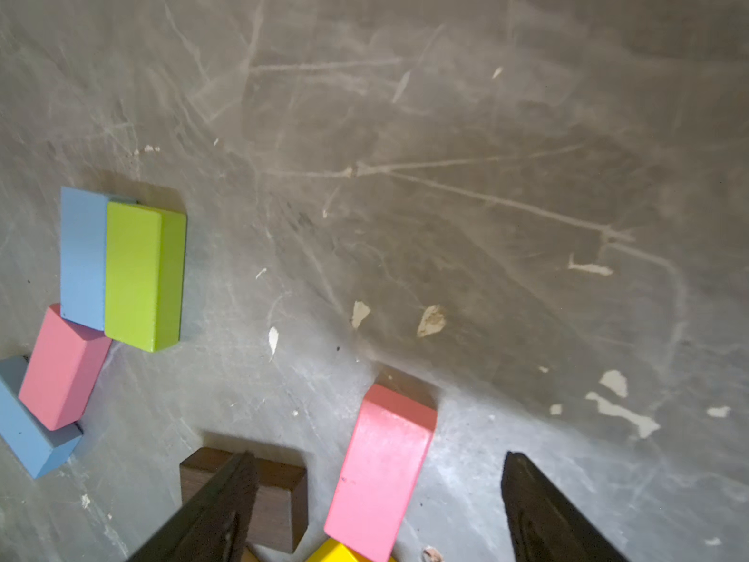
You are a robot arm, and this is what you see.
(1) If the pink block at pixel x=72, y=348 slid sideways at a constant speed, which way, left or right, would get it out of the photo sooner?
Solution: left
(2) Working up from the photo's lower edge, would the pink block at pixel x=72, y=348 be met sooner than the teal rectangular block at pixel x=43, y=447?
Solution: no
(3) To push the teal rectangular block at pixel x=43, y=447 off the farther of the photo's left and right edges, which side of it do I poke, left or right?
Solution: left
